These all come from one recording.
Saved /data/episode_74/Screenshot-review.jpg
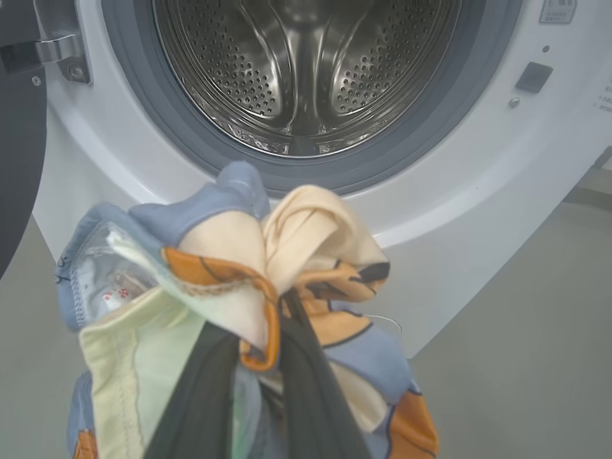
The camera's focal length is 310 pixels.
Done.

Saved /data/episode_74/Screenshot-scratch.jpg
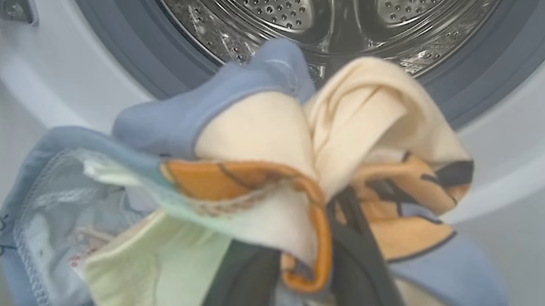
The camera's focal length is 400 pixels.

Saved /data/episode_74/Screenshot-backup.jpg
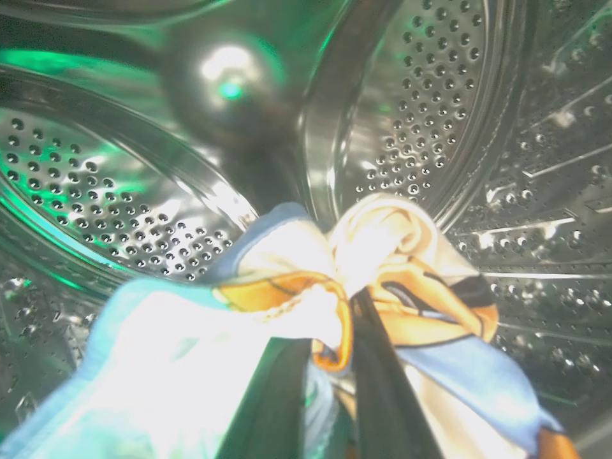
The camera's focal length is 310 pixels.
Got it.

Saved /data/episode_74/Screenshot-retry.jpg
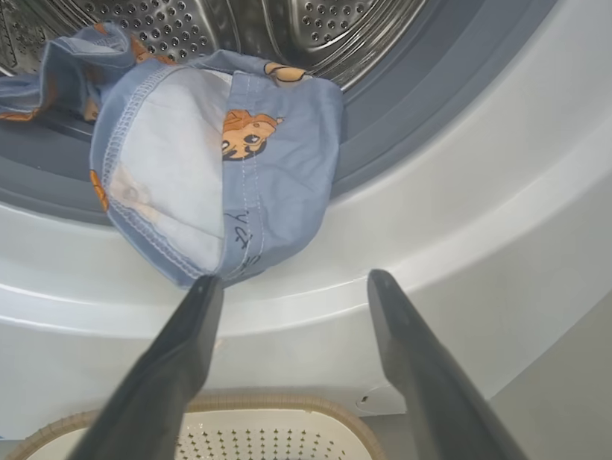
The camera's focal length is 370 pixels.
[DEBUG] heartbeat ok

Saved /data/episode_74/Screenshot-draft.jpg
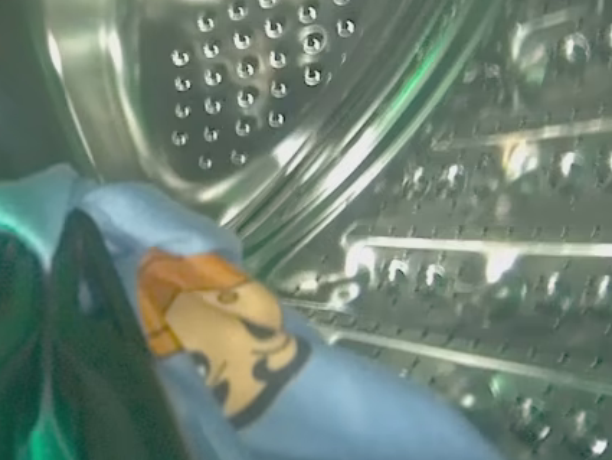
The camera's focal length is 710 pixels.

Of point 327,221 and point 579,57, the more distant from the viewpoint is point 327,221.
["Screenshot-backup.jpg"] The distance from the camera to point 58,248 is 32.7 cm.
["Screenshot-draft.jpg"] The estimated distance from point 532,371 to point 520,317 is 1.8 cm.
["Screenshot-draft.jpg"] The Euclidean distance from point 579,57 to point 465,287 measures 9.3 cm.
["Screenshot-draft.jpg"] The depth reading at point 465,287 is 30.7 cm.
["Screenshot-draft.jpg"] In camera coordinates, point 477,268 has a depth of 30.5 cm.
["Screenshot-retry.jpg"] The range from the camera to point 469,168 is 18.1 cm.
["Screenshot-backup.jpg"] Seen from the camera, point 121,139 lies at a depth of 29.4 cm.
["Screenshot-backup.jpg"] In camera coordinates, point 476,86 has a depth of 27.3 cm.
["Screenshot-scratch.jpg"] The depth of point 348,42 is 56.4 cm.
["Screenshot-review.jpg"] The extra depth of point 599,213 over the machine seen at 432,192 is 82.0 cm.
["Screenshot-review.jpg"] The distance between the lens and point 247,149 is 36.6 cm.
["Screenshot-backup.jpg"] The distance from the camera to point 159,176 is 31.7 cm.
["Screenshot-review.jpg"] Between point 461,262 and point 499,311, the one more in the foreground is point 461,262.
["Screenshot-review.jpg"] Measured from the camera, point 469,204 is 33.6 cm away.
